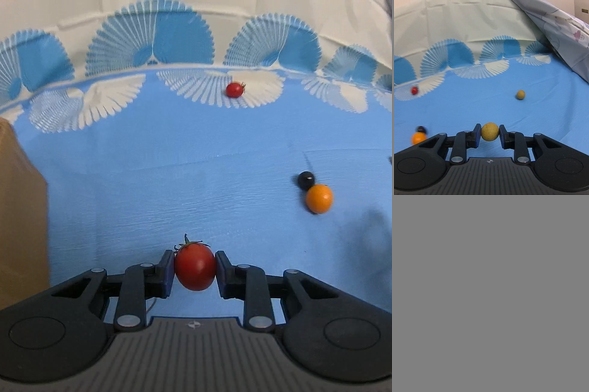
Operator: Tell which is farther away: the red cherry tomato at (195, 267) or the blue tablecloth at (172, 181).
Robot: blue tablecloth
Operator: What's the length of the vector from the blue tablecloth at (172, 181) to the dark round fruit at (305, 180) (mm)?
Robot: 182
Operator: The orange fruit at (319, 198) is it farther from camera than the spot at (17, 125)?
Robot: no
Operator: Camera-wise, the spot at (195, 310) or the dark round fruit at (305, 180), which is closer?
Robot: spot at (195, 310)
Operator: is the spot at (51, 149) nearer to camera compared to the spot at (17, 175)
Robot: no
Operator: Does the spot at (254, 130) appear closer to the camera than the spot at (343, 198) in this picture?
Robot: no
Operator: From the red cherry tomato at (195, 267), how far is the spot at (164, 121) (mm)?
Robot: 274
